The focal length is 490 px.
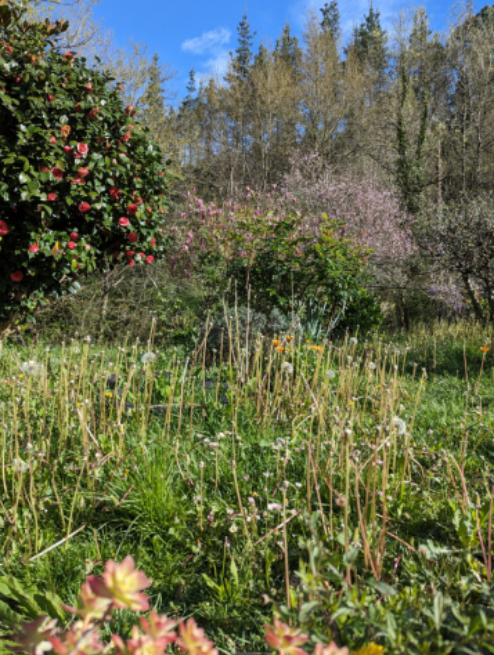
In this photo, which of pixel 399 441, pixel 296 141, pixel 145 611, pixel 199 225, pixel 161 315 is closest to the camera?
pixel 145 611

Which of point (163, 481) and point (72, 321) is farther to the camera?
point (72, 321)

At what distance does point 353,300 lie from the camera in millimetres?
6139

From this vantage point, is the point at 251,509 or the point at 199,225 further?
the point at 199,225

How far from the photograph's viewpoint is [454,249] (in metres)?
6.41

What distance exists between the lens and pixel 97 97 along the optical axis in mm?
4013

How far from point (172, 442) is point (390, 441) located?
1107mm

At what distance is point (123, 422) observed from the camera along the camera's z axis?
274 cm

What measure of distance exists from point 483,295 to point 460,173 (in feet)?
39.6

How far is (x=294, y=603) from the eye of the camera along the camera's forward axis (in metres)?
1.29

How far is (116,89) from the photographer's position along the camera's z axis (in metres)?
4.33

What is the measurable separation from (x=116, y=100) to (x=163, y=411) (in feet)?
9.48

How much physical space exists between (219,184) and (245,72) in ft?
30.8

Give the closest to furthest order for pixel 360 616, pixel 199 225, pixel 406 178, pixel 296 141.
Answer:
pixel 360 616 < pixel 199 225 < pixel 406 178 < pixel 296 141

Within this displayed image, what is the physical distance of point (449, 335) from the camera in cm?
658

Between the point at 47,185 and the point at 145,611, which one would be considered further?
the point at 47,185

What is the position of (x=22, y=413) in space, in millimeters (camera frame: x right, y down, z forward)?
(-1308, 502, 2838)

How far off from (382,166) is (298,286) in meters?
12.7

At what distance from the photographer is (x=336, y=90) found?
1975cm

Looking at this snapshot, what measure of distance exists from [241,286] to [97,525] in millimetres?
4128

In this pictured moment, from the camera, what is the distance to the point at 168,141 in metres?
11.3

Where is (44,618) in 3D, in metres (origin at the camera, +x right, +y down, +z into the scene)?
(-0.30, 0.44, 0.74)

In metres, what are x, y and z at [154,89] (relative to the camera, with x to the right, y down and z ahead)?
(-2.39, -6.16, 12.30)
